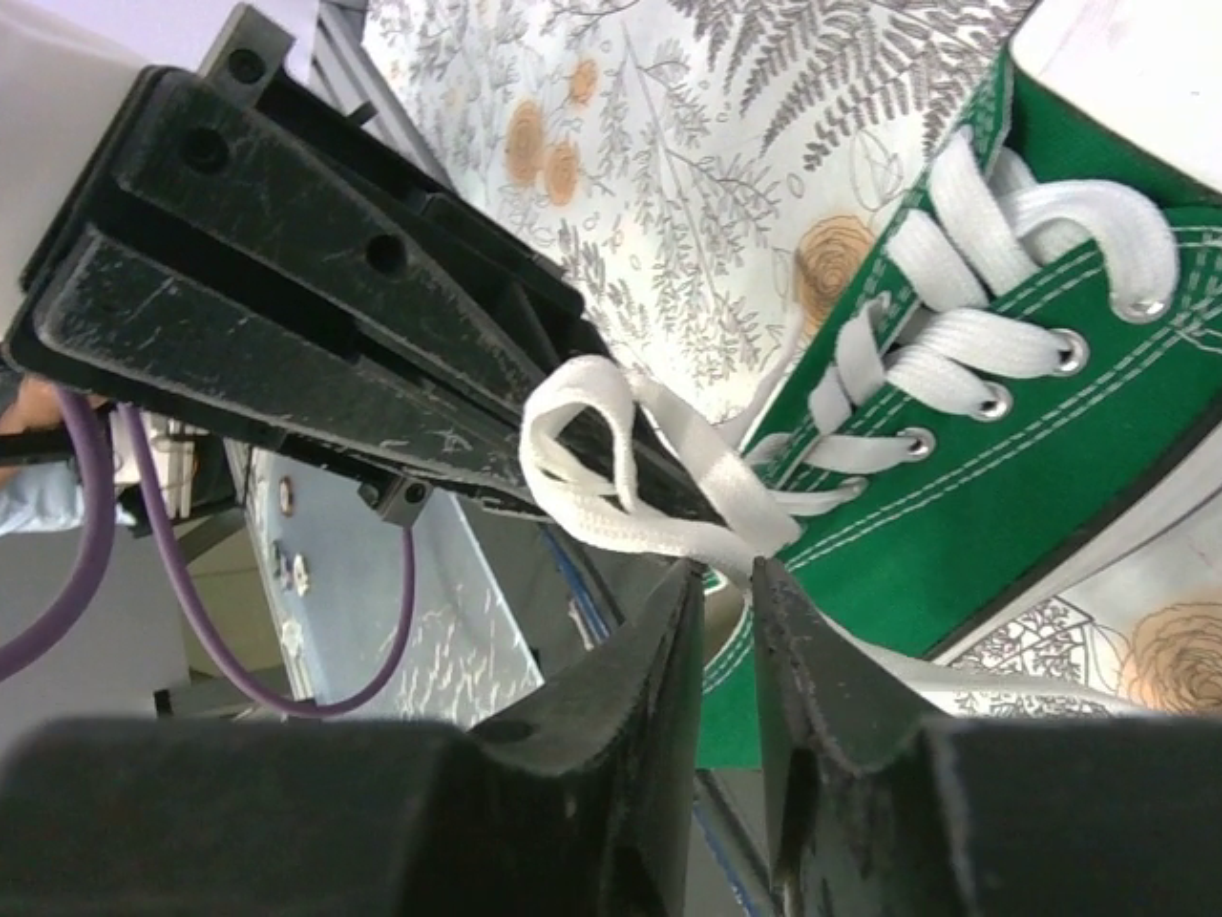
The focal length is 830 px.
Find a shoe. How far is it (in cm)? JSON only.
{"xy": [1142, 266], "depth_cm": 13.9}
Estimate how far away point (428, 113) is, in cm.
47.8
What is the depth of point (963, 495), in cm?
17.7
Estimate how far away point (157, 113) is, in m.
0.133
